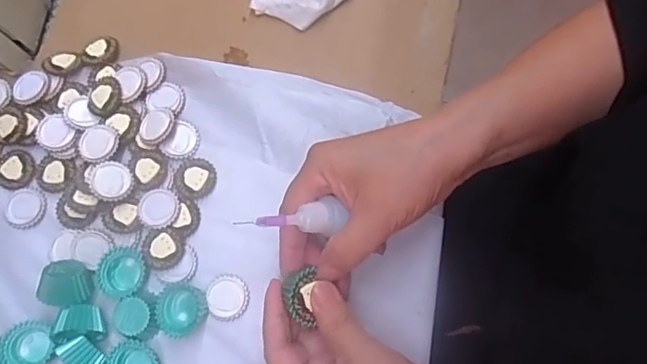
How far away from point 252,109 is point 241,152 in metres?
0.03

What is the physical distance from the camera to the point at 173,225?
13.77 inches

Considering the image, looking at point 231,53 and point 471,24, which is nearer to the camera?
point 231,53

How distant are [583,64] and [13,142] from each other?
38.0cm

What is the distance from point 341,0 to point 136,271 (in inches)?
9.52

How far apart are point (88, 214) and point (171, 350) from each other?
0.11 meters

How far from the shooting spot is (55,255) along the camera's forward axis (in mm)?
349

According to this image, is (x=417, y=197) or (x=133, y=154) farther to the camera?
(x=133, y=154)

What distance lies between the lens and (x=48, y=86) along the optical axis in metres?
0.37

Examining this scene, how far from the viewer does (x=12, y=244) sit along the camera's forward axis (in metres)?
0.36

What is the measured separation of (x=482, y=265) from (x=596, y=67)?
0.884 ft

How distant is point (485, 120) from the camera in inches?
11.66

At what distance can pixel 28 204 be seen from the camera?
360mm

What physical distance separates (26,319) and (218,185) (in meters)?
0.15

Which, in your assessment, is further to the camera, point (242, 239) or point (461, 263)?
point (461, 263)

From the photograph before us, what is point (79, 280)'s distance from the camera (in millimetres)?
330

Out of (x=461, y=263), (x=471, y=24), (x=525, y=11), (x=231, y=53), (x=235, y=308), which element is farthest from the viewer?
(x=525, y=11)

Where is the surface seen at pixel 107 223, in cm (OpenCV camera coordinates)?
(-14.5, 2.8, 34.7)

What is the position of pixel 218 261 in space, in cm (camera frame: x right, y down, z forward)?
(-7.0, 5.3, 34.8)

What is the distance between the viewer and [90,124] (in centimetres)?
36.2

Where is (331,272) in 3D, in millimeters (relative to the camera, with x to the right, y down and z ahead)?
(4, 51, 300)

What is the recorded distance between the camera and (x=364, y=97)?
1.208 ft

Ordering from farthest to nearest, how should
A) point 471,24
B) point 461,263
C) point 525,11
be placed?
1. point 525,11
2. point 471,24
3. point 461,263
